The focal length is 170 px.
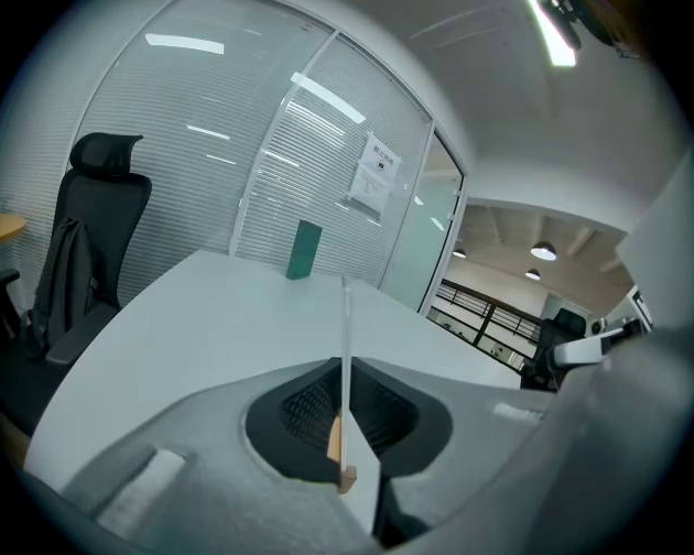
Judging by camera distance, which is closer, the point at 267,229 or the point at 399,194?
the point at 267,229

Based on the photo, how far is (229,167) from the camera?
600mm

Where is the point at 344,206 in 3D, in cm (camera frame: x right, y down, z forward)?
(-1.7, -44.4, 98.5)

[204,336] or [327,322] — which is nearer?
[204,336]

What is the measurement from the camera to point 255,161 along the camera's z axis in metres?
0.640

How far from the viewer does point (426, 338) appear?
0.553 m

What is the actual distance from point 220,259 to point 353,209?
2.631 feet

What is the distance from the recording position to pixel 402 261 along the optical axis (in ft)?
4.937

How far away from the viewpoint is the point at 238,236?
0.719 m

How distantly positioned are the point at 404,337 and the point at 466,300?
241.5 cm

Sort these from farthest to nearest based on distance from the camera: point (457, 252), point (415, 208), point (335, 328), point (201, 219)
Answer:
point (457, 252) > point (415, 208) > point (201, 219) > point (335, 328)

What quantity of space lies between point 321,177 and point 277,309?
777 millimetres

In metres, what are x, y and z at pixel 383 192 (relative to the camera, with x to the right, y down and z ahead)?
(0.265, -0.612, 1.095)

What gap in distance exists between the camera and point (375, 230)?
1.180 metres

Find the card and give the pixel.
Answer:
(345, 359)

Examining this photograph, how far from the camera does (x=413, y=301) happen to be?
1.870 m

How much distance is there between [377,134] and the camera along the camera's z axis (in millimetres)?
918

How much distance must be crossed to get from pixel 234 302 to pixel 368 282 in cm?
103.8
